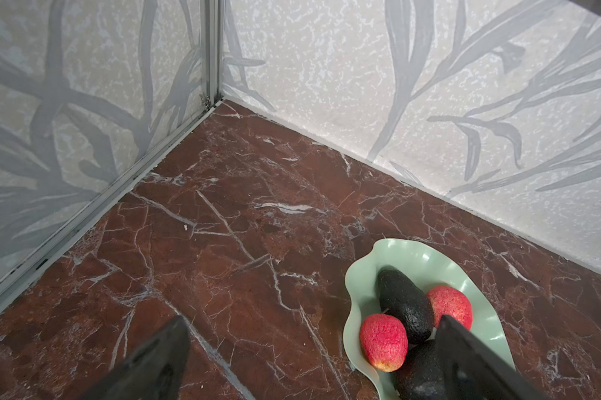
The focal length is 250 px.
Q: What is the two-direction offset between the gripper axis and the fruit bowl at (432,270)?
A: Right 7.4 inches / down 7.7 inches
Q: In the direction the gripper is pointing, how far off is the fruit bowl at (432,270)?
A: 9.0 inches
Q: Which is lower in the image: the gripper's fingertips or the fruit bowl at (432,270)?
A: The gripper's fingertips
